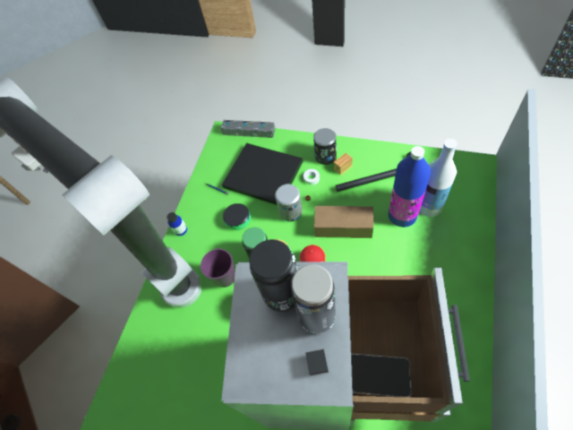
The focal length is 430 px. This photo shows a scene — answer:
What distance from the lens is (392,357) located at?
80.1cm

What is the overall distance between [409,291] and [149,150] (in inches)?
78.71

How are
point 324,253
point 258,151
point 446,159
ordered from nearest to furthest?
point 446,159, point 324,253, point 258,151

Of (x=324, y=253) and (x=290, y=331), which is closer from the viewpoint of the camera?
(x=290, y=331)

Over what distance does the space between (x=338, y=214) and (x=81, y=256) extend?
4.860ft

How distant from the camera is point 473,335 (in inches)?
44.05

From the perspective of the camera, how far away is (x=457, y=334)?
2.443ft

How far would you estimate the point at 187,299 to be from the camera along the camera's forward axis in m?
1.222

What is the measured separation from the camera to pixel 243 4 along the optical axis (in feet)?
8.725

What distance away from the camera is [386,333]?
0.833 metres

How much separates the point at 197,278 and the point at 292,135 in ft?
2.022

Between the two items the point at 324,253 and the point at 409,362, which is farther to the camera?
the point at 324,253

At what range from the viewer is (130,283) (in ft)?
6.679

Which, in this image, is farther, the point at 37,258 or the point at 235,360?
the point at 37,258

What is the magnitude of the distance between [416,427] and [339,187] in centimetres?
70.5

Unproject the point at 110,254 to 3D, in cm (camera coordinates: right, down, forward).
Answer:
(-87.6, 19.8, 212.9)

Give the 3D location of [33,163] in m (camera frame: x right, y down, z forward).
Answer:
(-0.627, -0.128, 1.060)

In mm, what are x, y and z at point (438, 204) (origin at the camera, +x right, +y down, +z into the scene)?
(443, -30, 1249)

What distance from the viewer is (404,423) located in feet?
3.392

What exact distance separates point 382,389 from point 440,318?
183 mm

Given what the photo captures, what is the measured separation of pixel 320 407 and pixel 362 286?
0.767ft

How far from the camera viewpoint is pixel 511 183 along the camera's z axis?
1.176 meters

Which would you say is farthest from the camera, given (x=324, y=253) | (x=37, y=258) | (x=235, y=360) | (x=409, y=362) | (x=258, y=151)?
(x=37, y=258)
